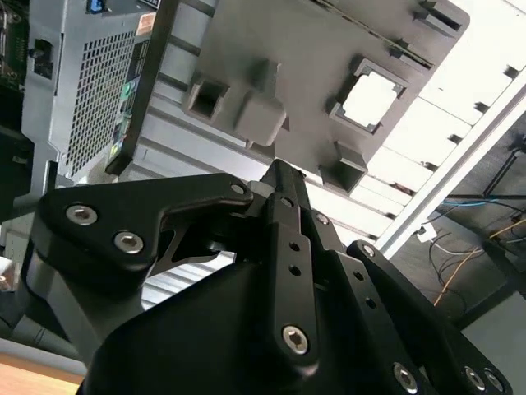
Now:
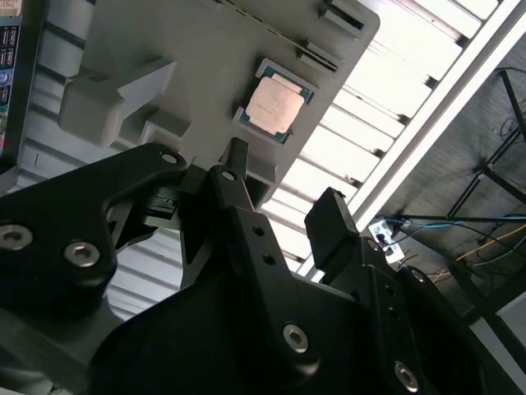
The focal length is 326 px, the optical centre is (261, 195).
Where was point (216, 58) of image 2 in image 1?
[317, 59]
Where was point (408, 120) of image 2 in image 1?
[485, 108]
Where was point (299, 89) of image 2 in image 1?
[393, 85]
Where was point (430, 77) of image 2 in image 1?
[510, 67]
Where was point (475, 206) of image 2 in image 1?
[510, 184]
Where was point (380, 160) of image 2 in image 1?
[456, 145]
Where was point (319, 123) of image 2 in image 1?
[403, 115]
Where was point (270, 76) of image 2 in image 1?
[368, 75]
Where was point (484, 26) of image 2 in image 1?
out of view
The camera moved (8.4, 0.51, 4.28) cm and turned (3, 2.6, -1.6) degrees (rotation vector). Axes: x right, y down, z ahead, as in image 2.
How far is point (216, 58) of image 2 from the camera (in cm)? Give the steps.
Same point in image 1: (317, 59)
Lens distortion: small
Corrected for the turn = (317, 59) rotated by (-3, -2.6, 1.6) degrees = (304, 81)
Disparity in x = 304 − 216 = 88 px
Pixels from centre = 304 − 261 = 43 px
Depth = (focal length × move right − pixels from centre × move ahead) ÷ disparity = (326 × 8.4 − 43 × 4.28) ÷ 88 = (2738.4 − 184.04) ÷ 88 = 2554.36 ÷ 88 = 29.0 cm
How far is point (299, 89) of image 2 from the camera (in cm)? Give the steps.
Same point in image 1: (393, 85)
Lens distortion: small
Corrected for the turn = (393, 85) rotated by (-3, -2.6, 1.6) degrees = (377, 109)
Disparity in x = 377 − 299 = 78 px
Pixels from centre = 377 − 261 = 116 px
Depth = (focal length × move right − pixels from centre × move ahead) ÷ disparity = (326 × 8.4 − 116 × 4.28) ÷ 78 = (2738.4 − 496.48) ÷ 78 = 2241.92 ÷ 78 = 28.7 cm
